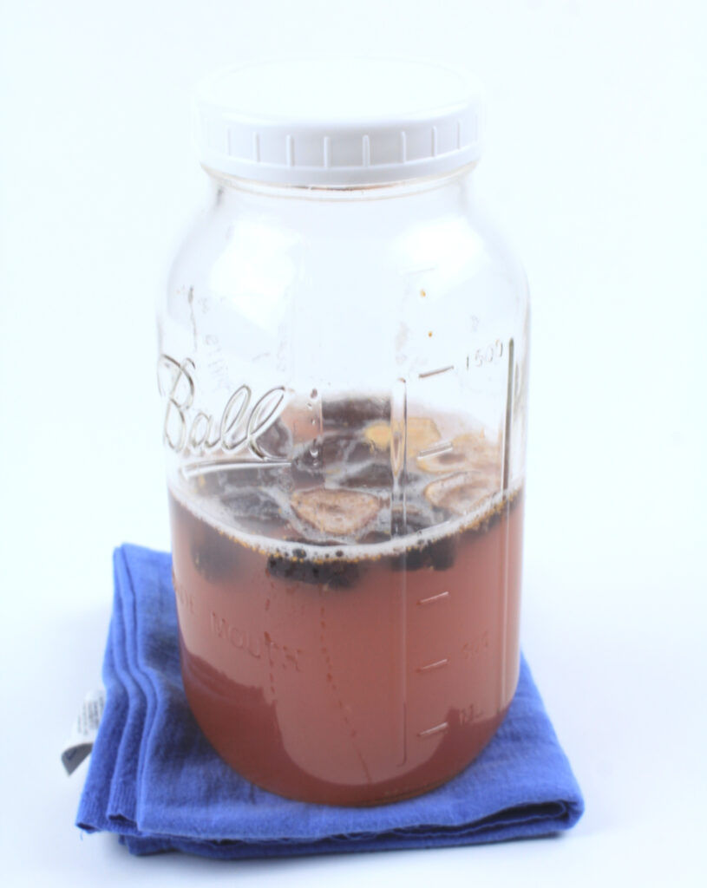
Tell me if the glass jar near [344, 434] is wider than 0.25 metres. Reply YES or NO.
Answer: NO.
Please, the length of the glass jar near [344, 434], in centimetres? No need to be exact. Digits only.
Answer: 24
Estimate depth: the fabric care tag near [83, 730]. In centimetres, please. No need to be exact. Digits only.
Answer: 69
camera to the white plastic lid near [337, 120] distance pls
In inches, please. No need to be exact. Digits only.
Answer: 22
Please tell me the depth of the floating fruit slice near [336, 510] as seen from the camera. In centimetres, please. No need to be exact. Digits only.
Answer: 62
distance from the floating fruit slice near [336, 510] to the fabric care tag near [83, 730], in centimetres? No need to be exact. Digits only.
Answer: 14
